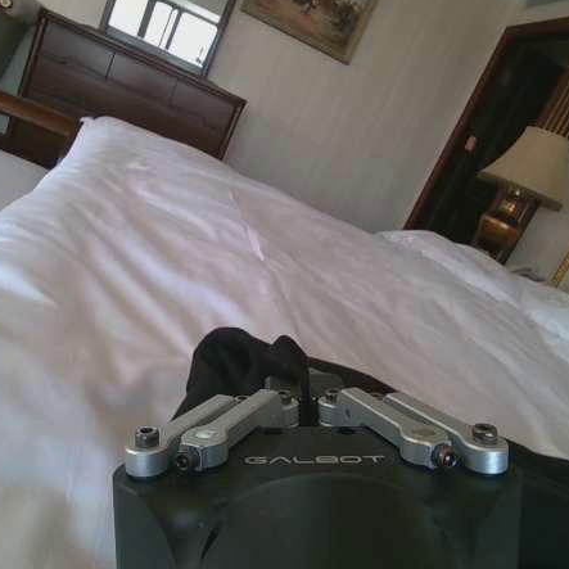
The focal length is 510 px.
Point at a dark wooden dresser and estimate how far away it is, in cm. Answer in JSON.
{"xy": [82, 73], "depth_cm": 269.0}
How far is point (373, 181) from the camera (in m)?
3.754
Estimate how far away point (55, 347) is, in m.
0.290
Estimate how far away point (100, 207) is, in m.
0.602
